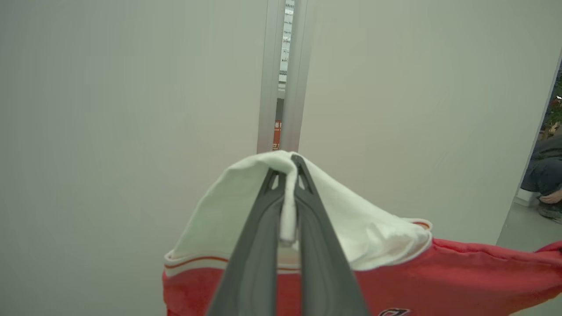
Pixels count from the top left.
[INFO] lens-to-metal post at pixel column 297, row 76 distance (cm): 36.9
[INFO] lens-to-point column 204, row 178 distance (cm): 37.8
[INFO] lens-to-point column 292, row 95 distance (cm): 38.3
[INFO] lens-to-point column 378, row 65 distance (cm): 40.5
[INFO] lens-to-point column 435, row 115 distance (cm): 46.0
[INFO] lens-to-point column 136, row 175 distance (cm): 34.3
